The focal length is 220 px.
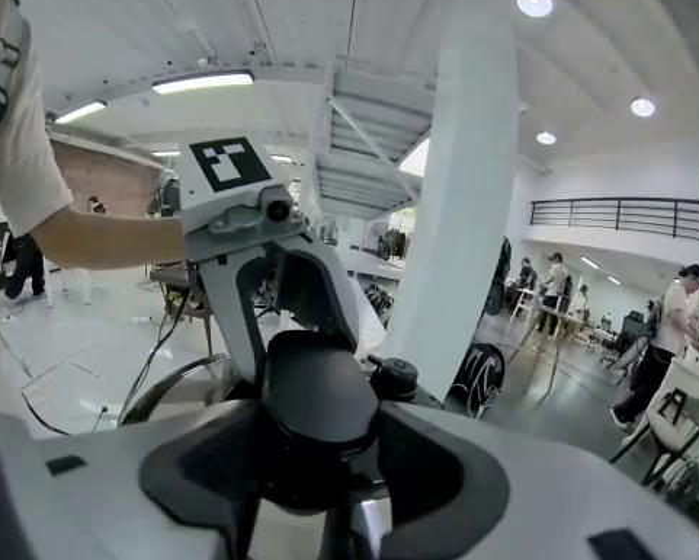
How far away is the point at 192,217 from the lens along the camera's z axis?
12.7 cm

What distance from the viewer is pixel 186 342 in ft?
5.291

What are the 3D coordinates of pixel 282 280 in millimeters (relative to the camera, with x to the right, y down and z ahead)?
(-59, 0, 189)

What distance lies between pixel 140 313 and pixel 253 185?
2.802m

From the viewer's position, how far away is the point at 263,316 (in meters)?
2.570

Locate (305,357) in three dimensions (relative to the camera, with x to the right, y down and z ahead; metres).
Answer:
(-0.025, 0.045, 0.120)

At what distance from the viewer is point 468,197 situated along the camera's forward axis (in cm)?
62.8

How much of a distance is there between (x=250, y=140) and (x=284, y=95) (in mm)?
3273

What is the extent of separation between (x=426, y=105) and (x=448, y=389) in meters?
1.281

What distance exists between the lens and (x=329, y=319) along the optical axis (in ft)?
0.549

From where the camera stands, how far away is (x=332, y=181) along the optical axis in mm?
1203

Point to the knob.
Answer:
[396, 378]

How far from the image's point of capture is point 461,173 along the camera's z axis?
2.015 ft

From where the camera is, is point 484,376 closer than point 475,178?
No

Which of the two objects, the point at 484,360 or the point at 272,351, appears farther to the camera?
the point at 484,360

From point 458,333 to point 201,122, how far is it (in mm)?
4849

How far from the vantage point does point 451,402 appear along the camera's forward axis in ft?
4.294
